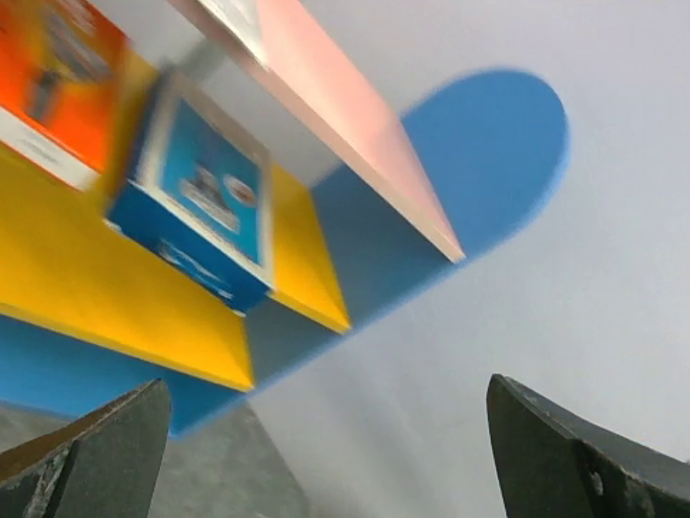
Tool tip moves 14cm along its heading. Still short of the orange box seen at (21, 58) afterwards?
Yes.
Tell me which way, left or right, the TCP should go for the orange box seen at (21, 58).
left
